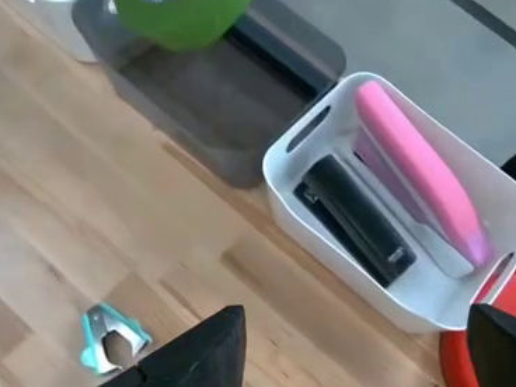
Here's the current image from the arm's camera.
Need to know: does aligning with the pink stapler located at (417, 150) require a leftward move of the jaws? Yes or no? Answer: no
please estimate depth for the black stapler located at (354, 218)
Measure in centimeters. Answer: 37.4 centimeters
From the tips of the fingers, how far forward along the approach axis is the pink stapler located at (417, 150) in centimeters? Answer: 26.7 centimeters
